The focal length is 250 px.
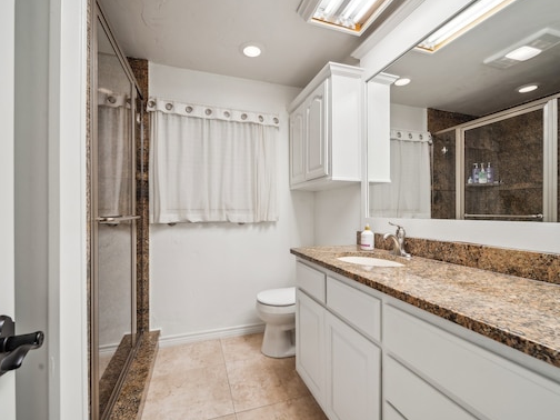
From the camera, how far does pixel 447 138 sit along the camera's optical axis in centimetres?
128

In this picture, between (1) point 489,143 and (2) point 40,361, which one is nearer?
(2) point 40,361

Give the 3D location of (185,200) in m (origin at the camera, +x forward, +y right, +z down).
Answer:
(2.14, -0.82, -0.08)

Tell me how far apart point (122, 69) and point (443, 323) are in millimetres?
2009

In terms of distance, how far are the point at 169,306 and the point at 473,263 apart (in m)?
2.16

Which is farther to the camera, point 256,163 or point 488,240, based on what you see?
point 256,163

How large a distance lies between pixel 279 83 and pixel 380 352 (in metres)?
2.34

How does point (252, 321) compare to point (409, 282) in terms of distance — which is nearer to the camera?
point (409, 282)

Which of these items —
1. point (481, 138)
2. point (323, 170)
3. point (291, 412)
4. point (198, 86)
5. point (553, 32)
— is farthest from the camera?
point (198, 86)

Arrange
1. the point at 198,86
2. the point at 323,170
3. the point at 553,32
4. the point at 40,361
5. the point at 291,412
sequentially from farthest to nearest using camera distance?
the point at 198,86, the point at 323,170, the point at 291,412, the point at 553,32, the point at 40,361

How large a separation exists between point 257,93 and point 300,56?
0.55 m

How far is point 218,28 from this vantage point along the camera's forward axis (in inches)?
65.8

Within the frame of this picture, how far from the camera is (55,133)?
0.69m

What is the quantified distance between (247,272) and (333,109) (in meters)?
1.59

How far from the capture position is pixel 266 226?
2418 millimetres

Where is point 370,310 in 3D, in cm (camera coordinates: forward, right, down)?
(96, 34, 38)

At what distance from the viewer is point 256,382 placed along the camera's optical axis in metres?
1.66

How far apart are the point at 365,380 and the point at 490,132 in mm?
1156

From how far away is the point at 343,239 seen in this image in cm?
211

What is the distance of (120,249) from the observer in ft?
5.01

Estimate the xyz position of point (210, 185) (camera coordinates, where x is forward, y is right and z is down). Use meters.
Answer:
(2.20, -0.61, -0.22)

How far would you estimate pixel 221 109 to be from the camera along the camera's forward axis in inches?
86.7

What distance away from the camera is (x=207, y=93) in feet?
7.26
